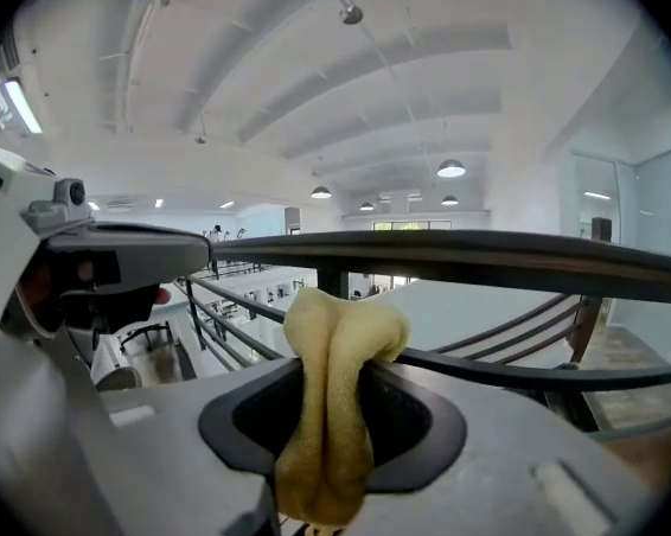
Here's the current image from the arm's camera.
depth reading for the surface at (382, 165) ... 5.01 m
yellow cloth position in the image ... (332, 410)
